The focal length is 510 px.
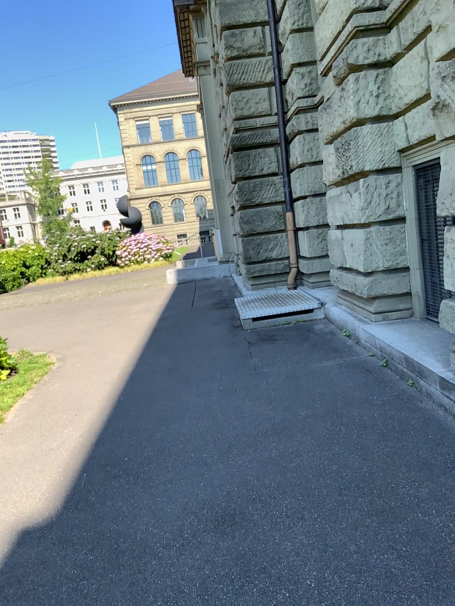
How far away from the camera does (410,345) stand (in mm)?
4418

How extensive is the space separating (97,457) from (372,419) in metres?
1.94

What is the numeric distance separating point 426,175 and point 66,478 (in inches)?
160

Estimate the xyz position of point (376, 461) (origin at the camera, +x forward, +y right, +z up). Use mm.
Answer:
(2963, 878, -966)

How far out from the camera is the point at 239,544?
2.38 meters

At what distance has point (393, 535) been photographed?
2.29m

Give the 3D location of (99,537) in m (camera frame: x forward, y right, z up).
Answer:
(2.59, -0.65, -1.23)

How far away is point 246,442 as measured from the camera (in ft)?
11.4

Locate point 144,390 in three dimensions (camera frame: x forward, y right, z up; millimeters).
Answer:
(4840, -781, -900)

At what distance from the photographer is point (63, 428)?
4.19 m

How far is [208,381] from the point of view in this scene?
16.0 feet

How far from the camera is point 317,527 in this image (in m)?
2.42

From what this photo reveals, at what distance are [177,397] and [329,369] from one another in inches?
56.9

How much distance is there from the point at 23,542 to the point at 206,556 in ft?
3.33

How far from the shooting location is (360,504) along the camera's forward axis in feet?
8.42

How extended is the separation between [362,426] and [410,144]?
268 centimetres

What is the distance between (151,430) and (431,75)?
10.5 ft

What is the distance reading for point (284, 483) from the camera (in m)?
2.87
